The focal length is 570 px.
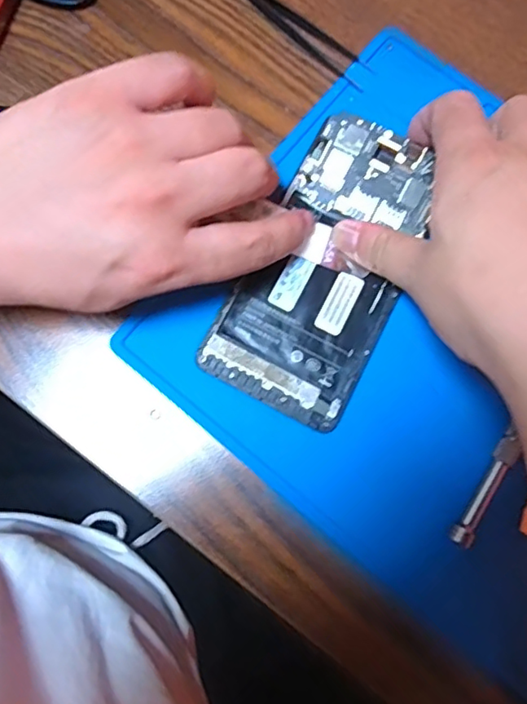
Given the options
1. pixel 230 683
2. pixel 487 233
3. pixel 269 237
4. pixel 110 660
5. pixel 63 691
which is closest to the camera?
pixel 487 233

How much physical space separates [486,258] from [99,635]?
0.317m

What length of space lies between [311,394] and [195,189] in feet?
0.357

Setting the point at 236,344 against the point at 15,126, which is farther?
the point at 236,344

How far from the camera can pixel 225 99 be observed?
0.962 feet

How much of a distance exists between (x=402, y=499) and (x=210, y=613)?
0.317 m

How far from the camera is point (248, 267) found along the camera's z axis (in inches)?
9.41

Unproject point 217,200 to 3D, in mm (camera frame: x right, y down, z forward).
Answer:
(-18, -60, 221)

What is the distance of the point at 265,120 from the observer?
11.47 inches

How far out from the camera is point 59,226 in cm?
20.5

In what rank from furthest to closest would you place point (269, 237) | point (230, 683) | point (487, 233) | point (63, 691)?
point (230, 683)
point (63, 691)
point (269, 237)
point (487, 233)

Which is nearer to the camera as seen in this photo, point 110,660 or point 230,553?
point 230,553

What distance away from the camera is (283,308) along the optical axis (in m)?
0.273

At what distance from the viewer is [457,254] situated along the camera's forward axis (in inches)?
7.94

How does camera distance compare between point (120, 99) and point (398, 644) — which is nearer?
point (120, 99)

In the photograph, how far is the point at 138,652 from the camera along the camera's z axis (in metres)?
0.369

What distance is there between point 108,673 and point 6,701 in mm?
68

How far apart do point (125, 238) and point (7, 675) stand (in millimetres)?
235

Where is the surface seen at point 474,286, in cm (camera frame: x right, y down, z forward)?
(7.2, -2.3, 19.0)

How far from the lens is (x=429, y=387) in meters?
0.271

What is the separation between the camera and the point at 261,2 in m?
0.300

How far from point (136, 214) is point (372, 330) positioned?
125 millimetres

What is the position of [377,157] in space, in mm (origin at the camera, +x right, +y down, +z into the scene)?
(57, -97, 273)
